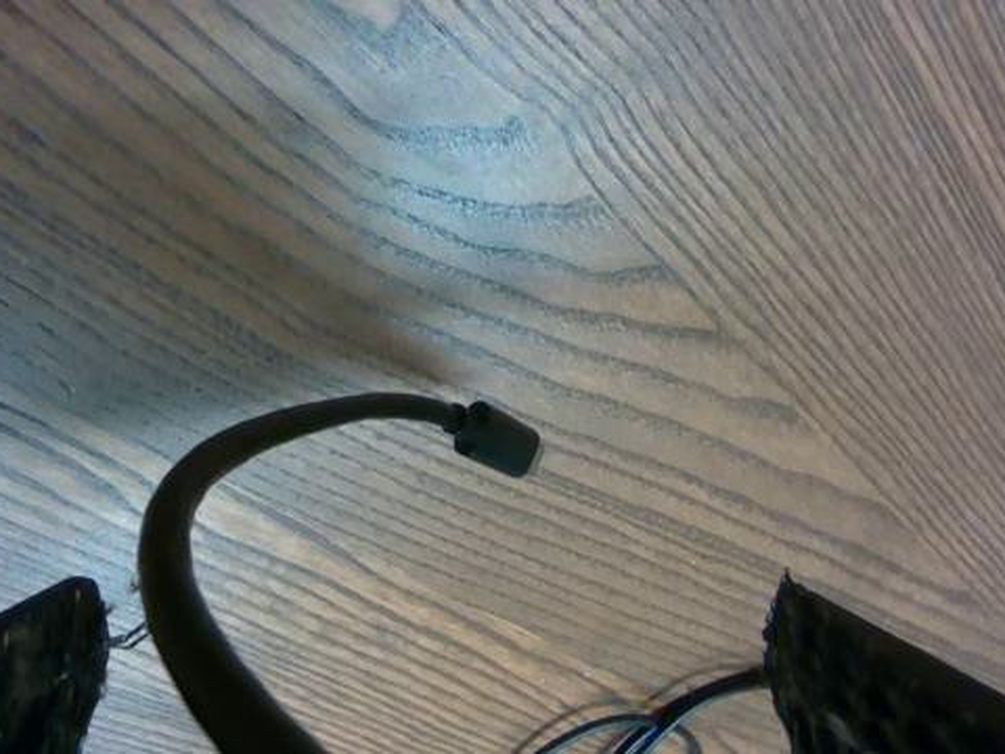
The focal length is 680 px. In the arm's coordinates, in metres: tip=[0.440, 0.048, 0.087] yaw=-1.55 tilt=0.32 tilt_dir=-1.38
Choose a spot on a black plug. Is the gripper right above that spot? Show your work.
Black plug: pixel (497, 440)
Where the gripper would land: (329, 370)
Offset right in the image ≈ 0.047 m
Offset up in the image ≈ -0.026 m
Image right, in the arm's axes = (cos(yaw), sin(yaw)) = (cos(-1.55), sin(-1.55)) = (0.021, -1.000)
Image up, in the arm's axes = (-sin(yaw), cos(yaw)) = (1.000, 0.021)
Move = offset right × image right + offset up × image up = 0.047 × (0.021, -1.000) + (-0.026) × (1.000, 0.021) = (-0.025, -0.048) m
Goal = tip + move = (0.440, 0.048) + (-0.025, -0.048) = (0.415, 0.000) m
Length of the move = √((-0.025)² + (-0.048)²) = 0.054 m
Lined up (within 0.02 m)? 0.054 ≥ 0.02, so no
